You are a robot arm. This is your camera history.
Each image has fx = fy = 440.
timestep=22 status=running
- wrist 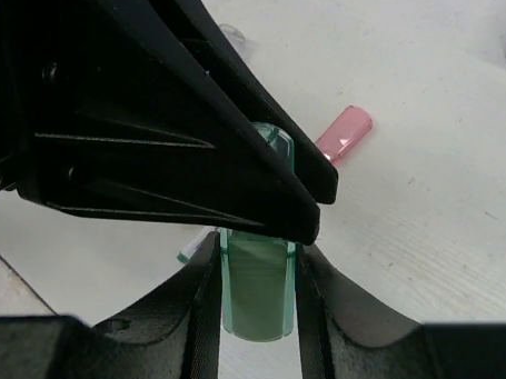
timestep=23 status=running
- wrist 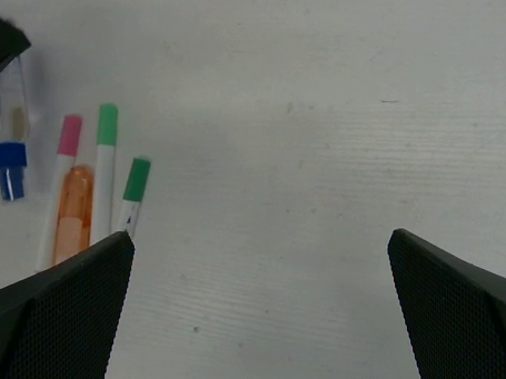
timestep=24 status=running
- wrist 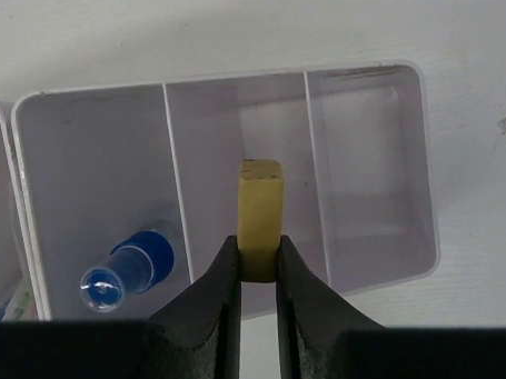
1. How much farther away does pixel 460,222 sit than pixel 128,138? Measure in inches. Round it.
3
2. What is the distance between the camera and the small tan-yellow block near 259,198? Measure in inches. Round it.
5
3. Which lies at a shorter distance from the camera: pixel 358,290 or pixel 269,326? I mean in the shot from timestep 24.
pixel 358,290
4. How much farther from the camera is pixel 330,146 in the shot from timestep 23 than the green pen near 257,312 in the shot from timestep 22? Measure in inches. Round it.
5
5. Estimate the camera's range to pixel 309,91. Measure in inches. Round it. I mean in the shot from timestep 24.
7
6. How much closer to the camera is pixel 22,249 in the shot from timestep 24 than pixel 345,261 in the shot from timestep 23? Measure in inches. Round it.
5
